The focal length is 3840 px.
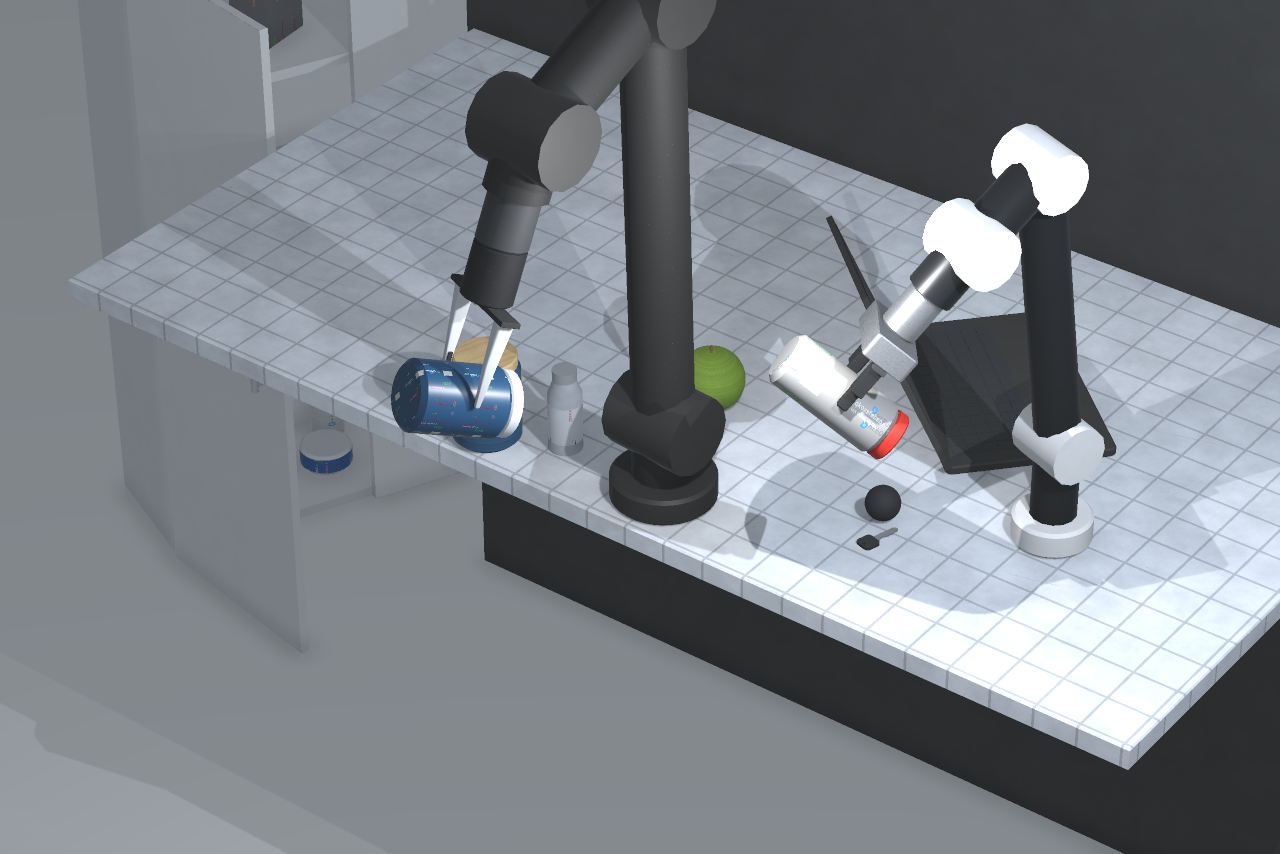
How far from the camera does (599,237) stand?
16.378 feet

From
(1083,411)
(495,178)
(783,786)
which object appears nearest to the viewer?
(495,178)

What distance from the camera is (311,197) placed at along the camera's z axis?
5076mm

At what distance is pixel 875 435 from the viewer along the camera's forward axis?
13.538 feet

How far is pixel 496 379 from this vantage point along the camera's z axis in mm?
4133

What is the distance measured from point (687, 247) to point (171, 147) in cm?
142.4

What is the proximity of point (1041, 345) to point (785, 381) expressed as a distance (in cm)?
32.8

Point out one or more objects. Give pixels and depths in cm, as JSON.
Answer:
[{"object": "ball", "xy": [882, 502], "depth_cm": 445.0}, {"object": "jar", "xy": [452, 400], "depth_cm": 409.7}]

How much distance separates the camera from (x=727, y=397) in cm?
462.5

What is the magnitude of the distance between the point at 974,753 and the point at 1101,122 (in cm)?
110.1

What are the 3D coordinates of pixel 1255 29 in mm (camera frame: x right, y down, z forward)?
(741, -479, 4620)

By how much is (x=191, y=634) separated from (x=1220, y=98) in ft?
6.378

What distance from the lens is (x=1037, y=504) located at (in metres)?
4.406

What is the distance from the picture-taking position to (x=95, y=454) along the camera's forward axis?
6.239m

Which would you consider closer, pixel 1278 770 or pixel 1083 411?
pixel 1083 411

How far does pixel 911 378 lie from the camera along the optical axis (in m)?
4.666

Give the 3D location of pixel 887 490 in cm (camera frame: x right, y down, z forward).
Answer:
(28.8, 7.4, 445.6)

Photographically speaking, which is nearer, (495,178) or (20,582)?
(495,178)
